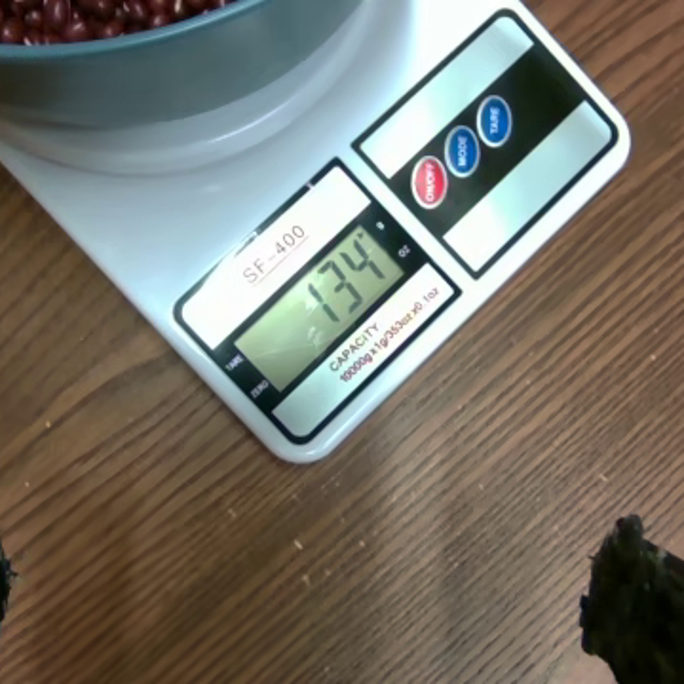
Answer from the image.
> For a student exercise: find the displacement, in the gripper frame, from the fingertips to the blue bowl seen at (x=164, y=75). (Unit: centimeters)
Move 3 cm to the left, 7 cm up and 6 cm forward.
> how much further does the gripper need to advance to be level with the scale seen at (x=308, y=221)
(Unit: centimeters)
Close to 11 cm.
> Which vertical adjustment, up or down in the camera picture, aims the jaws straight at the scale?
It has to go up to point at the scale.
